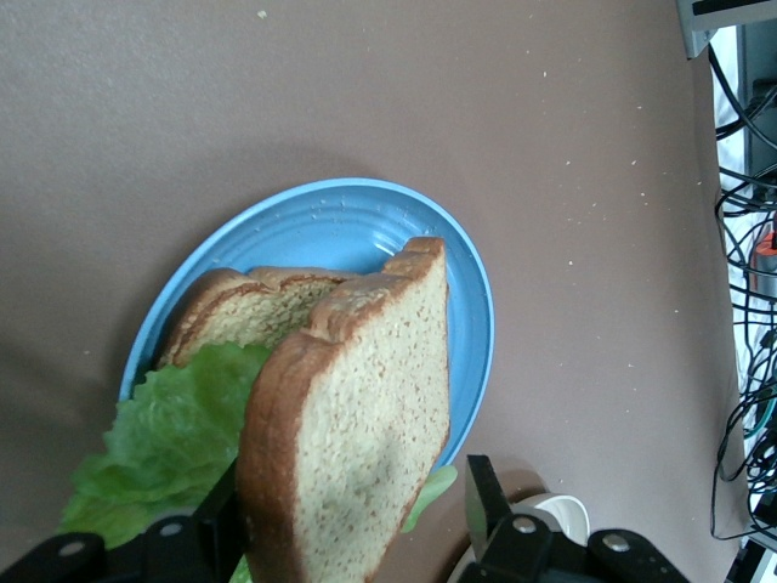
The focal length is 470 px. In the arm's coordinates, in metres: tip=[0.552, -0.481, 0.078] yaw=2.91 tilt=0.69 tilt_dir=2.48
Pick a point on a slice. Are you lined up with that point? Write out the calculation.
Slice: pixel (344, 436)
Going straight down, the gripper lands at: (363, 474)
Gap right in the image ≈ -0.013 m
Gap up in the image ≈ 0.029 m
Image right, in the arm's axes = (cos(yaw), sin(yaw)) = (cos(2.91), sin(2.91)) = (-0.973, 0.230)
Image up, in the arm's axes = (-sin(yaw), cos(yaw)) = (-0.230, -0.973)
Move = gap right × image right + gap up × image up = -0.013 × (-0.973, 0.230) + 0.029 × (-0.230, -0.973) = (0.006, -0.031) m
New position = tip + move = (0.552, -0.481) + (0.006, -0.031) = (0.558, -0.512) m
Distance to move = √(0.006² + (-0.031)²) = 0.032 m
Lined up (within 0.02 m)? 0.032 ≥ 0.02, so no
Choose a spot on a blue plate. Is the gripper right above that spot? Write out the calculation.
Blue plate: pixel (344, 224)
Going straight down, the gripper lands at: (363, 474)
Gap right in the image ≈ 0.042 m (measured parallel to the ground, though from here the point appears left of the landing spot)
Gap up in the image ≈ 0.071 m
Image right, in the arm's axes = (cos(yaw), sin(yaw)) = (cos(2.91), sin(2.91)) = (-0.973, 0.230)
Image up, in the arm's axes = (-sin(yaw), cos(yaw)) = (-0.230, -0.973)
Move = gap right × image right + gap up × image up = 0.042 × (-0.973, 0.230) + 0.071 × (-0.230, -0.973) = (-0.057, -0.059) m
New position = tip + move = (0.552, -0.481) + (-0.057, -0.059) = (0.495, -0.540) m
Distance to move = √((-0.057)² + (-0.059)²) = 0.082 m
Lined up (within 0.02 m)? 0.082 ≥ 0.02, so no
